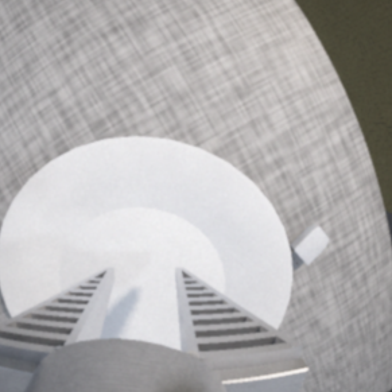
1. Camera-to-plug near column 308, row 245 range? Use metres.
0.198
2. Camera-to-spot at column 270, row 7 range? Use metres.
0.169
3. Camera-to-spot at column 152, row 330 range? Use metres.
0.208
